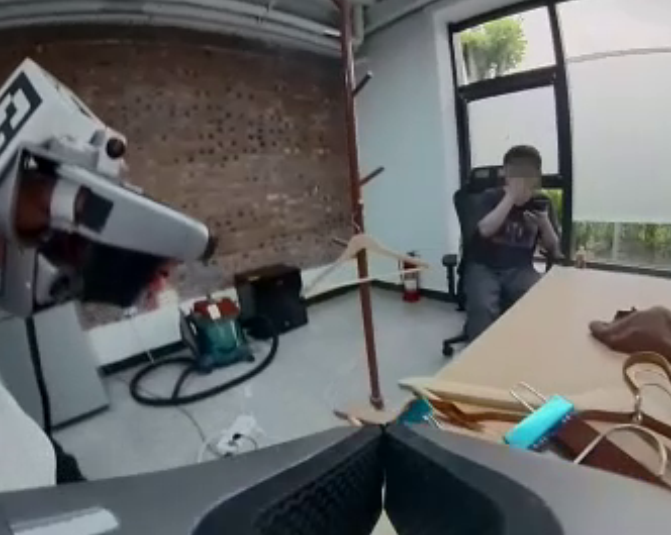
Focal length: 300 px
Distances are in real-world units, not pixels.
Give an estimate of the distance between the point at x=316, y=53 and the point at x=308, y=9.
Around 0.45 m.
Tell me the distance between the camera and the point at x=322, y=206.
Around 3.03 m.
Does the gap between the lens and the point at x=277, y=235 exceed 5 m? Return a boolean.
false
